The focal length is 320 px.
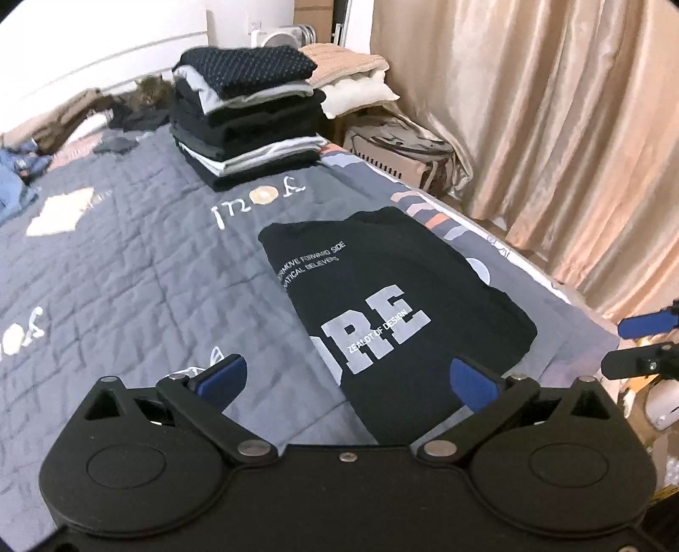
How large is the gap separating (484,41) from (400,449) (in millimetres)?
1215

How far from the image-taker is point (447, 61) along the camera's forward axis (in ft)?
3.136

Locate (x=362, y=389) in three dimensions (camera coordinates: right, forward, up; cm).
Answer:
(1.4, 31.9, -11.4)

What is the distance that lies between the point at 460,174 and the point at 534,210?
0.367 metres

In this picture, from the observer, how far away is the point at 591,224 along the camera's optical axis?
778 millimetres

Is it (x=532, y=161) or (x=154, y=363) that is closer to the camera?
(x=154, y=363)

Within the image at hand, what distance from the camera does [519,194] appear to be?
0.997 metres

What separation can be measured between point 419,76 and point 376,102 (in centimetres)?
22.2

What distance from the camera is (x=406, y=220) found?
0.502m

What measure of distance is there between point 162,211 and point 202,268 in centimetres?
20.6

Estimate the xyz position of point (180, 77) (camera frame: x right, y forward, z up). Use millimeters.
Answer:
(-383, 541, 463)

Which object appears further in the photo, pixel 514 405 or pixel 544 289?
pixel 544 289

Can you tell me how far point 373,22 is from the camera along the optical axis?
1116 mm

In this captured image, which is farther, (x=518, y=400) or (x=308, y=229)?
(x=308, y=229)

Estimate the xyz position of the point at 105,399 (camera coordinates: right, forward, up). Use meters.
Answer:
(-0.074, 0.071, -0.036)

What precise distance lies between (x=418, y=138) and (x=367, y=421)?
1214mm

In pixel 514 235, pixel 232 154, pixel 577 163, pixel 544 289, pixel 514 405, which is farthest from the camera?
pixel 514 235

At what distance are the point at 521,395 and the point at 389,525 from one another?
59mm

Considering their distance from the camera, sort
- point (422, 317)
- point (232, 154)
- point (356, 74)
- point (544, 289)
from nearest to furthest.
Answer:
1. point (422, 317)
2. point (544, 289)
3. point (232, 154)
4. point (356, 74)

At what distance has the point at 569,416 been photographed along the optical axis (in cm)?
6.3

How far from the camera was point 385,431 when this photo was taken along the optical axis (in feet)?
0.946

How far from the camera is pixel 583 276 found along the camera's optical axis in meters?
0.878

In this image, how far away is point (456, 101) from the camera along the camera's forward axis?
3.382 feet
